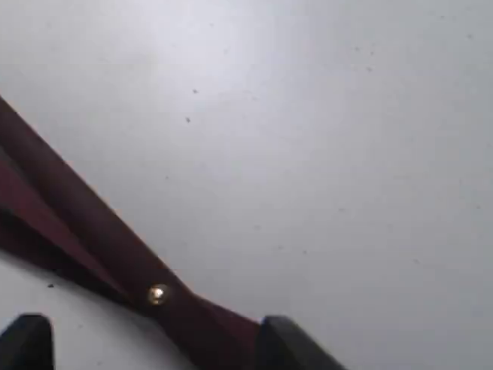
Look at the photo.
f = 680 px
Camera's view: is leftward or rightward the way to push the folding fan located at (2, 178) so it ends up touching the brass rivet located at (156, 294)?
1: leftward
2: rightward
2: rightward
To bring the folding fan located at (2, 178) horizontally closer to the brass rivet located at (156, 294), is moving it rightward in the image the wrong way?
1: no
2: yes
1: no
With scissors working up from the picture's bottom, which of the folding fan located at (2, 178) or the brass rivet located at (156, 294) do they reach first?
1: the brass rivet
2: the folding fan
1: the brass rivet
Rotate this image 180 degrees: would the brass rivet located at (156, 294) then appear higher than the folding fan located at (2, 178)?
1: yes
2: no
1: yes
